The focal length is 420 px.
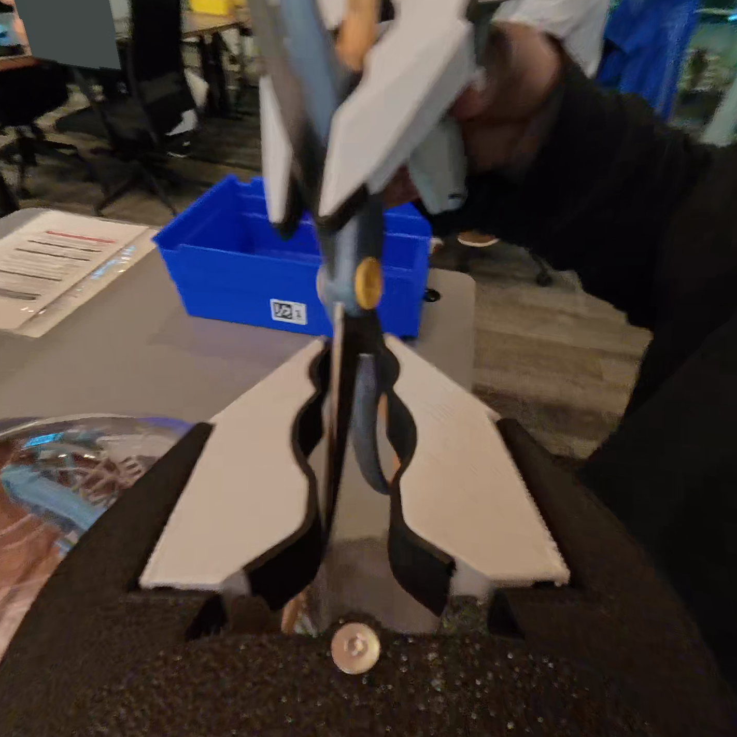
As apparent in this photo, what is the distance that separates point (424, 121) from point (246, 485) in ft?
0.34

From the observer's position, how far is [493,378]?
5.105ft

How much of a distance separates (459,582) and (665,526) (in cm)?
22.7

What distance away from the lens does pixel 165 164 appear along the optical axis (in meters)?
2.72

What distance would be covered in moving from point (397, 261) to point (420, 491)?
0.56m

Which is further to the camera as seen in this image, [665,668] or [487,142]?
[487,142]

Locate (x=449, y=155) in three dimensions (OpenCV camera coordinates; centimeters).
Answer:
(2.9, -7.7, 15.4)

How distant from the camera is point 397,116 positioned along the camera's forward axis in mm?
108

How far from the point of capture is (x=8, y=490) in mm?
163

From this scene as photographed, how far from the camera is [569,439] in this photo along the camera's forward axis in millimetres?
1365

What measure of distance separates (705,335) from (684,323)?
0.060 feet

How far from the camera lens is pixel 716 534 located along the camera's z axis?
0.20 meters

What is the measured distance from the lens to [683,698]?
51mm

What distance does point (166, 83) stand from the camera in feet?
6.56

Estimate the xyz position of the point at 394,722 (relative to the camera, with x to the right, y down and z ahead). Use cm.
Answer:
(0.3, 3.9, 4.4)
